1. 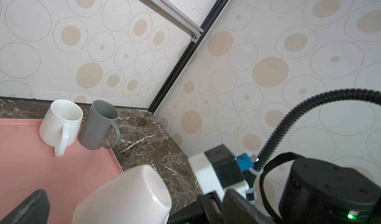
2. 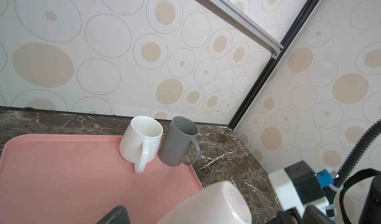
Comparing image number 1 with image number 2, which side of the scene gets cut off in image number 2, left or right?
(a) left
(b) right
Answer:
(b) right
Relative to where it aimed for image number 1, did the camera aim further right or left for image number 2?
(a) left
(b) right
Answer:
(a) left
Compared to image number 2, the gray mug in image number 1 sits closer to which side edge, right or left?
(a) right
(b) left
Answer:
(b) left
